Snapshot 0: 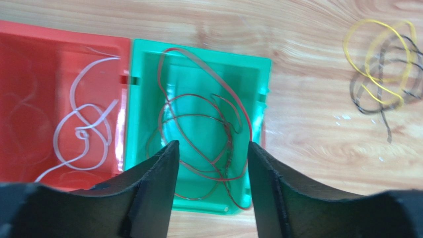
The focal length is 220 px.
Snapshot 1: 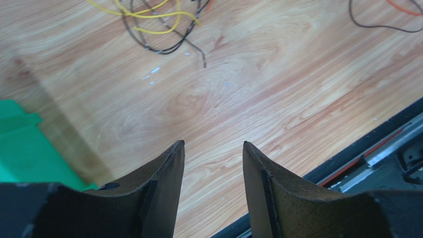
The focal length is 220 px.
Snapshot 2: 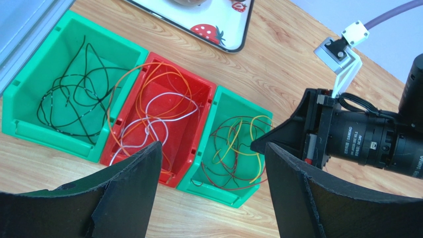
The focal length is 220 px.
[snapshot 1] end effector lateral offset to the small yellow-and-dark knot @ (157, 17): 6 cm to the left.
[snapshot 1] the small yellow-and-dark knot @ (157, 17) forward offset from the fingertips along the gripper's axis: 14 cm.
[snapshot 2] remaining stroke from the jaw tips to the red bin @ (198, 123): 13 cm.
